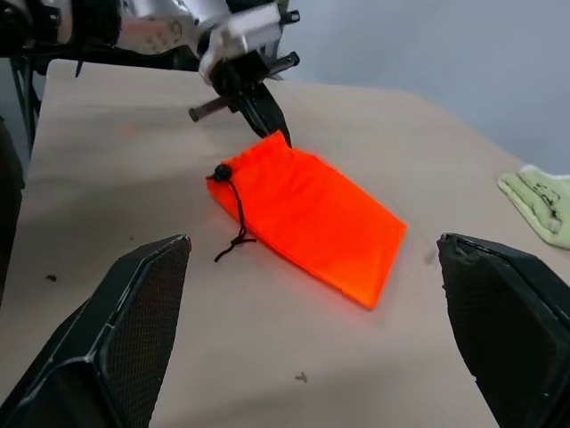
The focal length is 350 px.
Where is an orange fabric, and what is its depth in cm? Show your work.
Pixel: (305, 209)
Edges: (231, 159), (389, 267)
Span in the image = sqrt((389 - 231)^2 + (267 - 159)^2) = 191 px
Real span: about 18.7 cm
Distance from the camera = focal length * real span / span in the image = 350 * 18.7 / 191 = 34.3 cm
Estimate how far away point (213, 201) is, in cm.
36.6
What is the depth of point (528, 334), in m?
0.063
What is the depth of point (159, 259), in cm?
8.0
